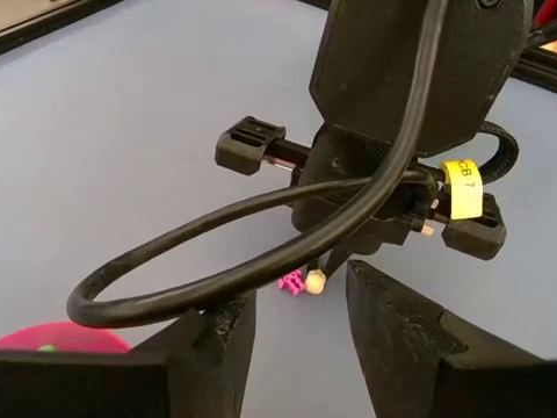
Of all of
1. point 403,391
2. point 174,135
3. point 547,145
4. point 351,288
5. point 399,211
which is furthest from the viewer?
point 547,145

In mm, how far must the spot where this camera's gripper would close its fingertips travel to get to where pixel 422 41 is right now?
82

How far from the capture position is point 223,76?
0.458m

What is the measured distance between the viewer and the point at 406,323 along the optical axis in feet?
0.230

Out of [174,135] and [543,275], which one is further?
[174,135]

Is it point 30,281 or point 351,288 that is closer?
point 351,288

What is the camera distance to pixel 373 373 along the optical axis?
8.5cm

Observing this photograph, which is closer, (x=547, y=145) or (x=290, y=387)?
(x=290, y=387)

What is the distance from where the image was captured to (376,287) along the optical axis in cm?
8.8

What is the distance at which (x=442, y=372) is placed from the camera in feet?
0.194

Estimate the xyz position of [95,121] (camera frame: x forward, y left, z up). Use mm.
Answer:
(381, 191, 91)

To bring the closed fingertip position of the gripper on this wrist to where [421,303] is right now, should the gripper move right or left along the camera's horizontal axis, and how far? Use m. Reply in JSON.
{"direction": "right", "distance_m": 0.026}

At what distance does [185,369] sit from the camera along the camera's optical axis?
0.042m

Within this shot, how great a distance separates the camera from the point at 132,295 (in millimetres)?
271

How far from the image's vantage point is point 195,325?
0.067 m

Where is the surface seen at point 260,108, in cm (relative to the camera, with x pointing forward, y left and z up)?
(42.6, 2.1, 11.3)

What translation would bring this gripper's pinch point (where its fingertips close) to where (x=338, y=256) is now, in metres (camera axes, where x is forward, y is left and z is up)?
(0.164, -0.039, -0.014)

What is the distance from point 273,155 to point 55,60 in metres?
0.365

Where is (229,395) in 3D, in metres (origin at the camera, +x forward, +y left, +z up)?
(0.066, 0.009, -0.033)

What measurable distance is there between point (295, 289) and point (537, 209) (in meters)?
0.263

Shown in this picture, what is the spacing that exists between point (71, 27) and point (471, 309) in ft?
1.879

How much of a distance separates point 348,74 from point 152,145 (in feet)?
0.908

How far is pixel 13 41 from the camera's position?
1.461 ft

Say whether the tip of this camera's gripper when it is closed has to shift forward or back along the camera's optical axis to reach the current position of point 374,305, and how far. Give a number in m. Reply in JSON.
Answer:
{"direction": "back", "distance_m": 0.026}

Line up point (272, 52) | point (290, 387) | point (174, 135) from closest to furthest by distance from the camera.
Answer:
1. point (290, 387)
2. point (174, 135)
3. point (272, 52)

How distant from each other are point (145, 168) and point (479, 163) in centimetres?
34.5

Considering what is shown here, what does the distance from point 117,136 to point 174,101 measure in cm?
8.0
